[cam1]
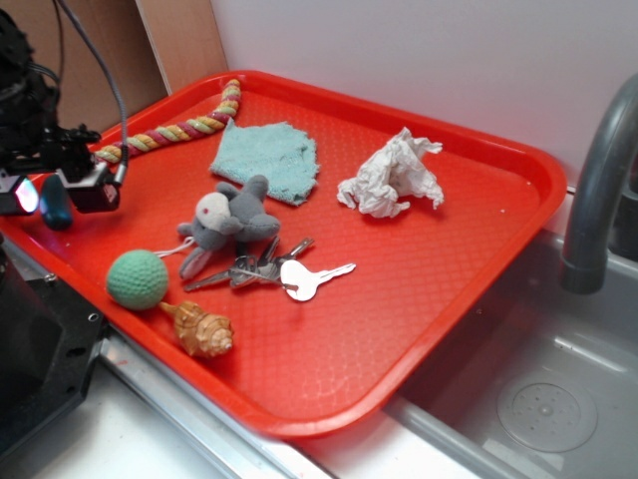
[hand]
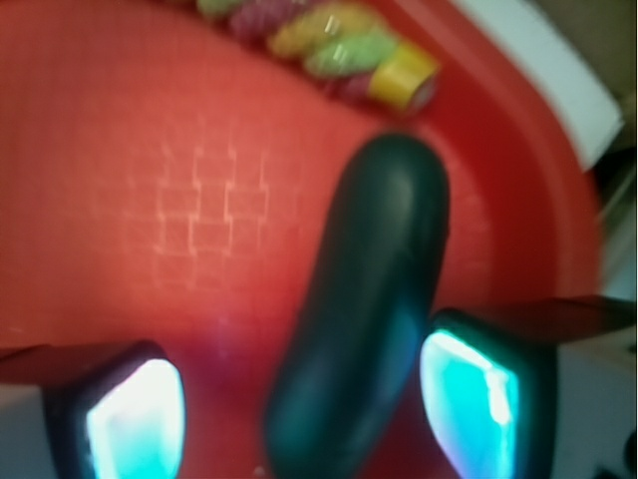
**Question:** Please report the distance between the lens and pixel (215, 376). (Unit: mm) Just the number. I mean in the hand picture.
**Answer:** 79

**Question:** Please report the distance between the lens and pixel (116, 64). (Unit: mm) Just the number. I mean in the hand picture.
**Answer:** 81

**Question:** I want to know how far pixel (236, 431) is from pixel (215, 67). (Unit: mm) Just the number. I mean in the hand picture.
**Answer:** 92

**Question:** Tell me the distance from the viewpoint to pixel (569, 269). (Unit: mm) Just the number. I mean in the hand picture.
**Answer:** 69

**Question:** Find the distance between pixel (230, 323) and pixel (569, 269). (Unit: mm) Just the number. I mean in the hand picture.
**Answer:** 79

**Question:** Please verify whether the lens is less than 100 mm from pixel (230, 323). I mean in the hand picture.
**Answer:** Yes.

